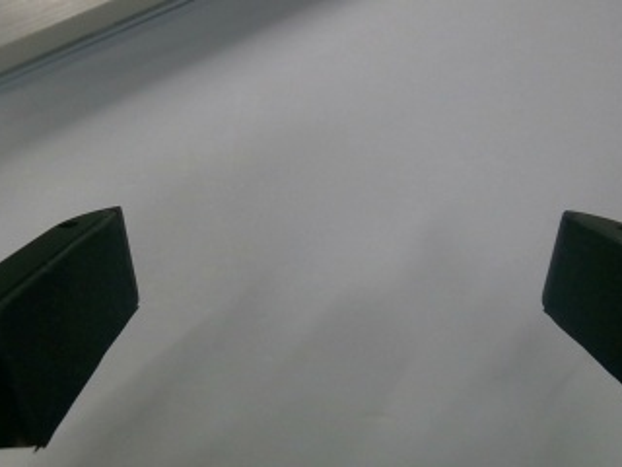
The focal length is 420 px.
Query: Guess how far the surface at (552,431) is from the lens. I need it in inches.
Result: Approximately 4.5 inches.
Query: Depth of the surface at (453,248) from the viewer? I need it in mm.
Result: 142 millimeters or so.
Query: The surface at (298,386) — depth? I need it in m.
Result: Close to 0.118 meters.
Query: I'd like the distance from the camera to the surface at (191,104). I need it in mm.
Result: 170 millimeters.
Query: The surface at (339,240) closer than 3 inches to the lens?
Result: Nope
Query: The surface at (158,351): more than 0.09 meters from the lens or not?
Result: Yep
